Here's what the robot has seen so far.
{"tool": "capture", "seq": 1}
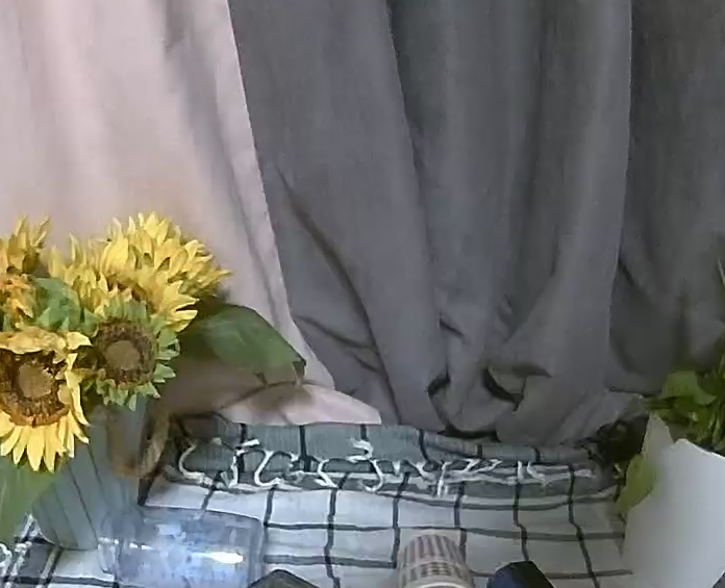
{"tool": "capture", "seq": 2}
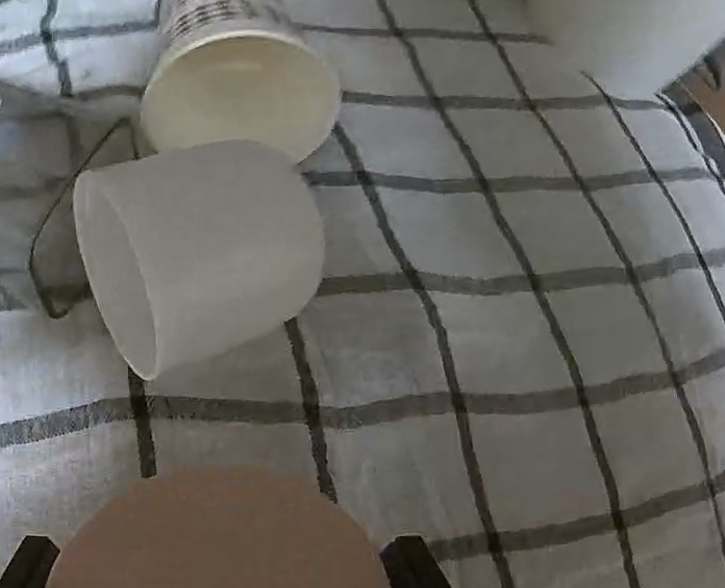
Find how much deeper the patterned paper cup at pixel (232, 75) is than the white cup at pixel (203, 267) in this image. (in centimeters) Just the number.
4.6

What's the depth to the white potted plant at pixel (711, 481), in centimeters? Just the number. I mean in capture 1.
44.7

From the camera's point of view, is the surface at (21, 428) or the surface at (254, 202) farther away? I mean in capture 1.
surface at (254, 202)

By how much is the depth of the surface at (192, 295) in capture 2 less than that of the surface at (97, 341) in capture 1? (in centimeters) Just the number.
21.2

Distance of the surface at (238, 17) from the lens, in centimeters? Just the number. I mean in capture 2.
21.7

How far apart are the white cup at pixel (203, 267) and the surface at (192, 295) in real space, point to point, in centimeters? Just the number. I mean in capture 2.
0.8

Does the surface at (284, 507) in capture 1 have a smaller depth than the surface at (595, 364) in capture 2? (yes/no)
No

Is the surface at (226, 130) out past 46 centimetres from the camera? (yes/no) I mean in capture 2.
No

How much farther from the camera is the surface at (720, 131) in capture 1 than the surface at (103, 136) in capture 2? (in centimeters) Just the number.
31.3

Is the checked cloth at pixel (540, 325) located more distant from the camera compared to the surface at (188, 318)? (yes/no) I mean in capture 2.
Yes

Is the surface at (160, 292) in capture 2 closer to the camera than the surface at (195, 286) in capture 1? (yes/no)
Yes

